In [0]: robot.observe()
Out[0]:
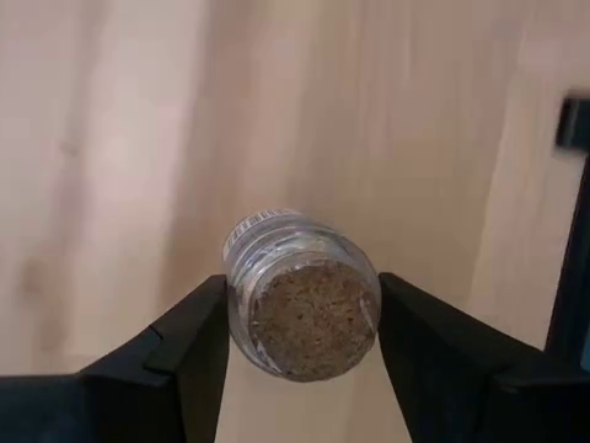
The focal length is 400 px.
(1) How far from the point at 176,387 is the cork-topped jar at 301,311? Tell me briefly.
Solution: I get 37 millimetres.
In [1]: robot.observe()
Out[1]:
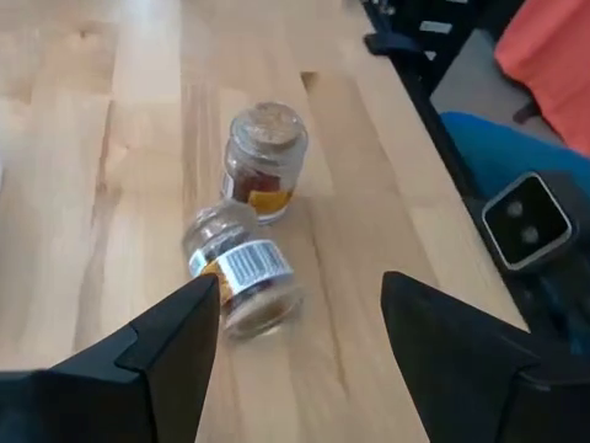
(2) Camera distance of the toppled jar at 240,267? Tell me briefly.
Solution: It's 162 millimetres away.
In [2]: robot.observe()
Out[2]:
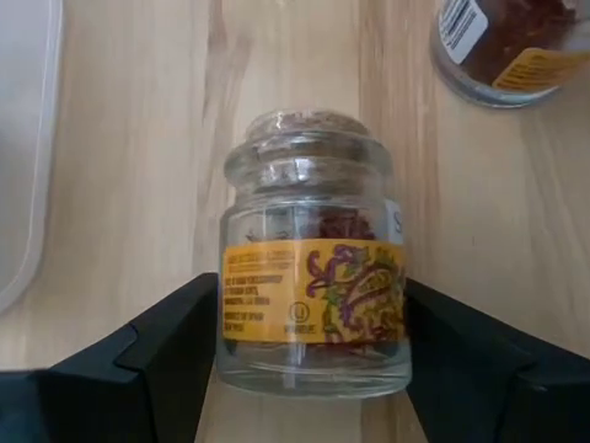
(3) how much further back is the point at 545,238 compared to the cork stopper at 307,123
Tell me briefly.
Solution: By about 28 millimetres.
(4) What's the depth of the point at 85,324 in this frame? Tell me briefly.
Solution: Depth: 106 millimetres.
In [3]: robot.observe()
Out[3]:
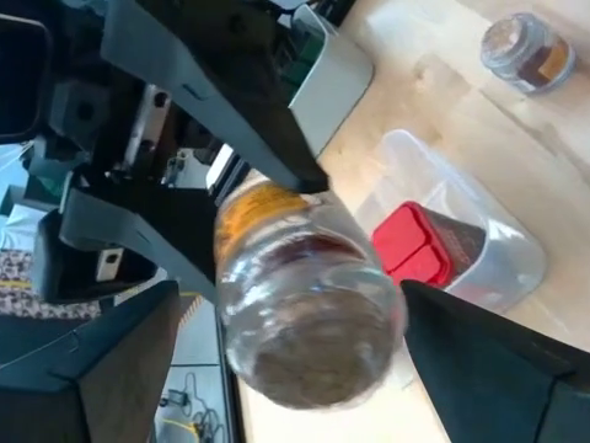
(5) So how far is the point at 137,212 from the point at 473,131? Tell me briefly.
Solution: Just about 316 millimetres.
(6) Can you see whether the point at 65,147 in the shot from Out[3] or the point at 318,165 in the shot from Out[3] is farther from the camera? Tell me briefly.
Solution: My answer is the point at 65,147 in the shot from Out[3].
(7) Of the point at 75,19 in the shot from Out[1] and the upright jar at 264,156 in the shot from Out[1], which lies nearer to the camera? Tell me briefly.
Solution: The upright jar at 264,156 in the shot from Out[1] is nearer.
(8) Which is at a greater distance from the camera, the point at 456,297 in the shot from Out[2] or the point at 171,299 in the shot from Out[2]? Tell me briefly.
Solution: I'd go with the point at 456,297 in the shot from Out[2].
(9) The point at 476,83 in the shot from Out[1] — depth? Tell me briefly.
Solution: 1914 millimetres from the camera.
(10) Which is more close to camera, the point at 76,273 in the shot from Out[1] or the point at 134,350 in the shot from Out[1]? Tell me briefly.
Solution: The point at 134,350 in the shot from Out[1] is nearer.
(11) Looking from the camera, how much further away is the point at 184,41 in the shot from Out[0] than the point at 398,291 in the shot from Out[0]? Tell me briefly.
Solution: The point at 184,41 in the shot from Out[0] sits 67 millimetres further back.
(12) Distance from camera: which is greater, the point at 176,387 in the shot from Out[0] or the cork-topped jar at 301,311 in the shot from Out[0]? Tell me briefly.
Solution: The cork-topped jar at 301,311 in the shot from Out[0] is deeper.
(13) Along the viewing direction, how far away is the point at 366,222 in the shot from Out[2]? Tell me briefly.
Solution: Roughly 82 millimetres from the viewpoint.
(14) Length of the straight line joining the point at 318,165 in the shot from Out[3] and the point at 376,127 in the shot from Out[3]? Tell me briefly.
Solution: roughly 383 millimetres
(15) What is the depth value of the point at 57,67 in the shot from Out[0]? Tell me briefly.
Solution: 151 millimetres.
